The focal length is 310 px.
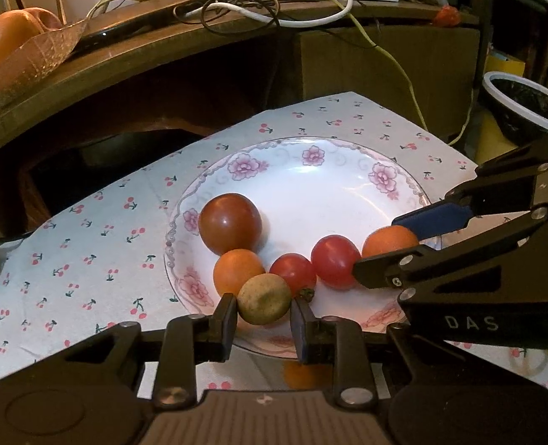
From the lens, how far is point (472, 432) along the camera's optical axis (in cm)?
3.9

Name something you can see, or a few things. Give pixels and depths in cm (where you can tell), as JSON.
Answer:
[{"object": "brownish-green round fruit", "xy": [264, 299], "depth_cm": 15.1}, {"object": "white-rimmed dark bowl", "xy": [530, 103]}]

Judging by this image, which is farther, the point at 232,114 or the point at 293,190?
the point at 232,114

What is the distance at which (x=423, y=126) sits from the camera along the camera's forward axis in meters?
0.483

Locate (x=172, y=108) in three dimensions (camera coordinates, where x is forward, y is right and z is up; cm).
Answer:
(33.6, -11.7, 13.3)

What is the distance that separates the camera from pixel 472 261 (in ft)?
0.314

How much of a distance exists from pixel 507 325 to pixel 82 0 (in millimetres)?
725

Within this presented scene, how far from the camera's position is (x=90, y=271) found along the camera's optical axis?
0.224m

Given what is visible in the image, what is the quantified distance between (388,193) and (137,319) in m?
0.204

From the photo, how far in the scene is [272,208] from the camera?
9.61 inches

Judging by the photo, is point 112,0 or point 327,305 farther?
point 112,0

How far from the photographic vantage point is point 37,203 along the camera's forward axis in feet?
0.924

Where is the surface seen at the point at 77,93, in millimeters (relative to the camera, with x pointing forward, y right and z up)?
(215, -168, 113)

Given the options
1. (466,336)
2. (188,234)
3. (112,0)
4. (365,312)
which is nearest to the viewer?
(466,336)

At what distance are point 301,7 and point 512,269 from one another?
1.149 feet

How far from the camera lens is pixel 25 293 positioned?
0.688 ft

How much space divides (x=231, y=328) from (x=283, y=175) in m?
0.162

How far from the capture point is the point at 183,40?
0.805ft
